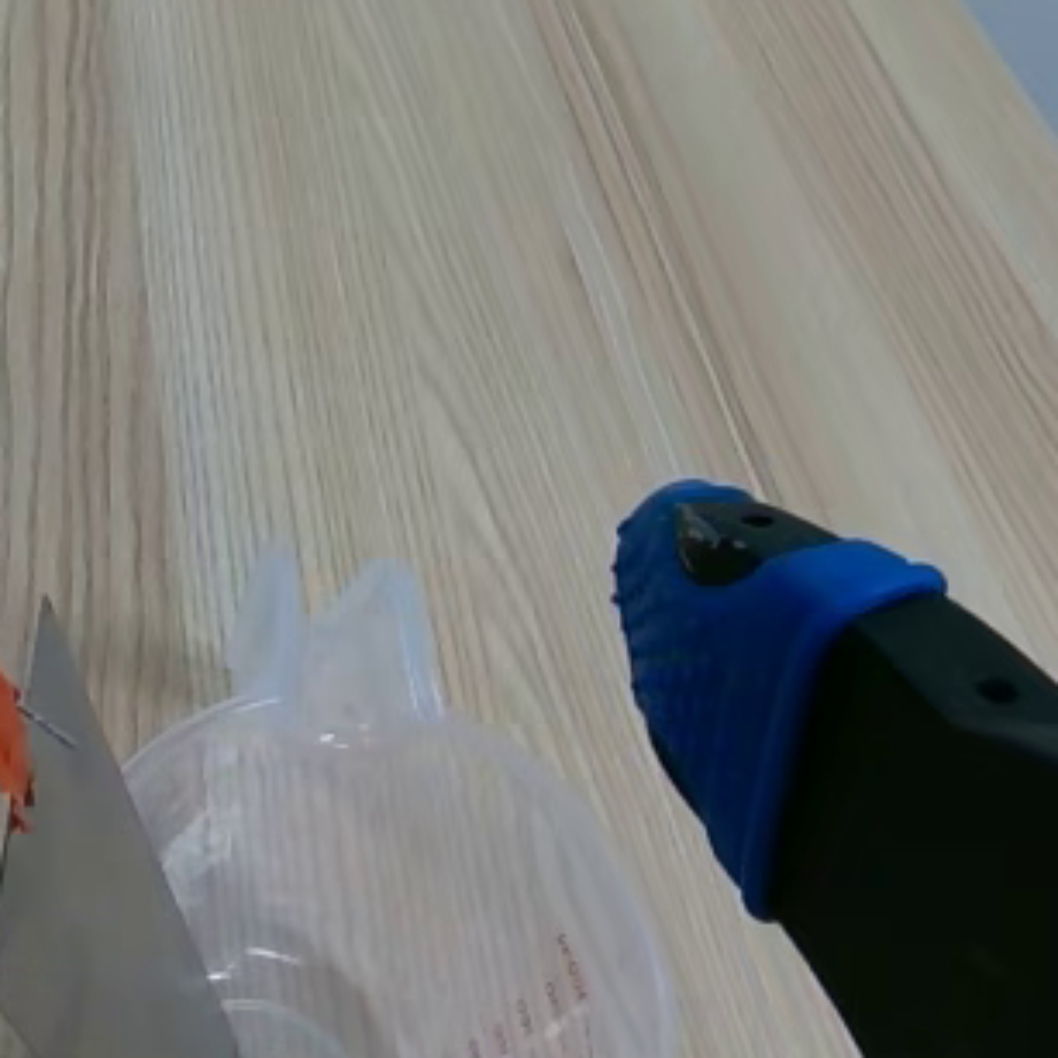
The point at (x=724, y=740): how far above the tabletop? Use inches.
~7.4 in.

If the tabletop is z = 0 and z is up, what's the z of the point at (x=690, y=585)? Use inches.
~7.6 in.

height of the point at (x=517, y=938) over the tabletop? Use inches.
~2.1 in.

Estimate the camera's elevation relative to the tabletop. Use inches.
~11.0 in.

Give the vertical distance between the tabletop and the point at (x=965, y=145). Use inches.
~0.0 in.

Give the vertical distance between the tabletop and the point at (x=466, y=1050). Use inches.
~0.9 in.

